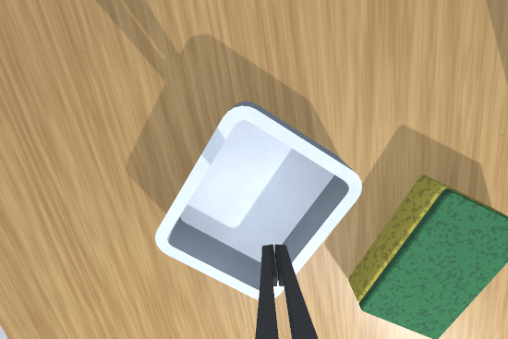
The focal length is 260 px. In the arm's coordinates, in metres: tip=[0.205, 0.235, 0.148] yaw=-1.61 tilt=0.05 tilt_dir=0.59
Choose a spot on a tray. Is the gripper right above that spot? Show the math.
Tray: pixel (256, 199)
Going straight down, the gripper lands at: (269, 203)
Error right in the picture ≈ -0.009 m
Error up in the picture ≈ 0.004 m
Picture right, in the arm's axes = (cos(yaw), sin(yaw)) = (cos(-1.61), sin(-1.61)) = (-0.039, -0.999)
Picture up, in the arm's axes = (-sin(yaw), cos(yaw)) = (0.999, -0.039)
Move = error right × picture right + error up × picture up = -0.009 × (-0.039, -0.999) + 0.004 × (0.999, -0.039) = (0.004, 0.009) m
Target = tip + move = (0.205, 0.235) + (0.004, 0.009) = (0.209, 0.244) m
Length of the move = √(0.004² + 0.009²) = 0.010 m
Lined up (within 0.02 m)? 0.010 < 0.02, so yes
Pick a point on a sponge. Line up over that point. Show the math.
Sponge: pixel (434, 258)
Going straight down, the gripper lands at: (269, 203)
Error right in the picture ≈ 0.107 m
Error up in the picture ≈ -0.027 m
Picture right, in the arm's axes = (cos(yaw), sin(yaw)) = (cos(-1.61), sin(-1.61)) = (-0.039, -0.999)
Picture up, in the arm's axes = (-sin(yaw), cos(yaw)) = (0.999, -0.039)
Move = error right × picture right + error up × picture up = 0.107 × (-0.039, -0.999) + (-0.027) × (0.999, -0.039) = (-0.031, -0.106) m
Target = tip + move = (0.205, 0.235) + (-0.031, -0.106) = (0.174, 0.129) m
Length of the move = √((-0.031)² + (-0.106)²) = 0.110 m
Lined up before moving (within 0.02 m)? 0.110 ≥ 0.02, so no
